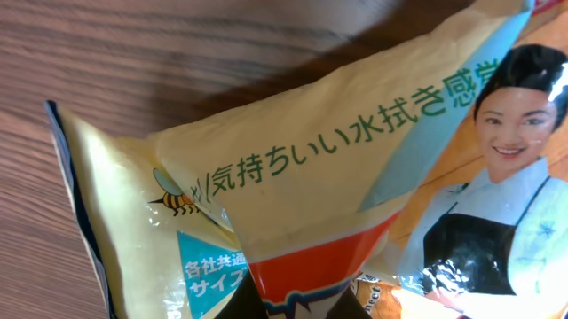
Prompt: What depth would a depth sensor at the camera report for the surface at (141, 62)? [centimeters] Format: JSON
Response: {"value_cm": 13.7}

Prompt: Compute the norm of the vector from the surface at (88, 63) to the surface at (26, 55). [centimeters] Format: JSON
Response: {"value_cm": 3.1}

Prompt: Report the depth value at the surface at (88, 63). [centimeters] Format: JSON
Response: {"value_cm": 13.9}

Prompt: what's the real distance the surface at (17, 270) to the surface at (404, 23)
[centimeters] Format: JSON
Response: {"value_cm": 27.4}

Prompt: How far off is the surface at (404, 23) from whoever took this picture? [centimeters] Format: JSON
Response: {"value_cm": 12.3}

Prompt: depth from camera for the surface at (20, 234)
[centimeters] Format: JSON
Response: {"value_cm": 18.0}

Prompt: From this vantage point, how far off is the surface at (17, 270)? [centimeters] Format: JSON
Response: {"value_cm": 19.1}

